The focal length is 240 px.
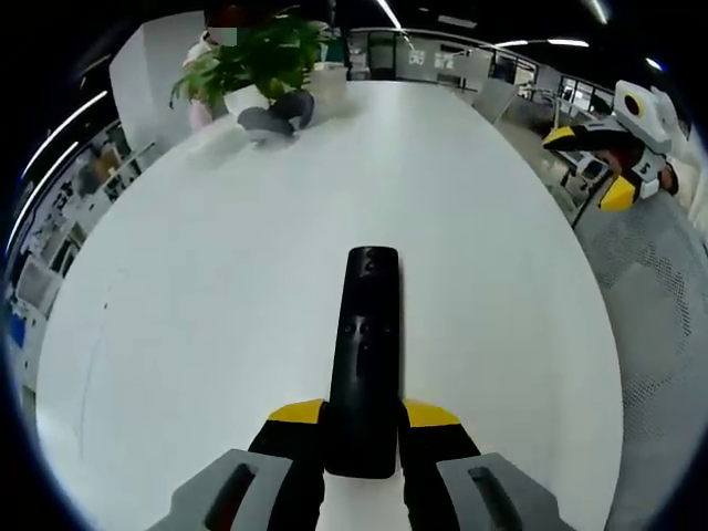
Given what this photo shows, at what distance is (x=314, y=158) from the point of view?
0.956 ft

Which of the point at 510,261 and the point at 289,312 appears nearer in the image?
the point at 289,312

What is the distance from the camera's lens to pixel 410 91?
2.216 ft

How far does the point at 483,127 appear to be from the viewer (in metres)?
0.410

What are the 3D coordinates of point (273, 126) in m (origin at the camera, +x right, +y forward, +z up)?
(-0.156, 0.306, 0.267)

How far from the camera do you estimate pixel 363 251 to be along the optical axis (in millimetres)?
151

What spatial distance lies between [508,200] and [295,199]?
249 mm

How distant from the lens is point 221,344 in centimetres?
14.3

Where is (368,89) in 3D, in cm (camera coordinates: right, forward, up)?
(1.0, 69.6, 79.0)

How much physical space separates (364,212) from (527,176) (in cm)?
28.5

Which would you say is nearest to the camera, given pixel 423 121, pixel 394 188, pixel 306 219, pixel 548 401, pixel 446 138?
pixel 548 401

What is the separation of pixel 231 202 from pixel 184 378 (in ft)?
0.690

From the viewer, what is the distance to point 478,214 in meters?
0.215

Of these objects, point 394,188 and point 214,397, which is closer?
point 214,397

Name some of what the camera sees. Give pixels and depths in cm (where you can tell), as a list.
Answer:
- mesh chair (664, 321)
- white table (221, 277): 17.8 cm
- potted green plant (257, 61)
- long black remote control (365, 354): 11.6 cm

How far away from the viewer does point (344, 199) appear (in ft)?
0.748

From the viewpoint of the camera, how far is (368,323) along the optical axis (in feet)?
0.410

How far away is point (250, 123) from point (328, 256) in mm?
325
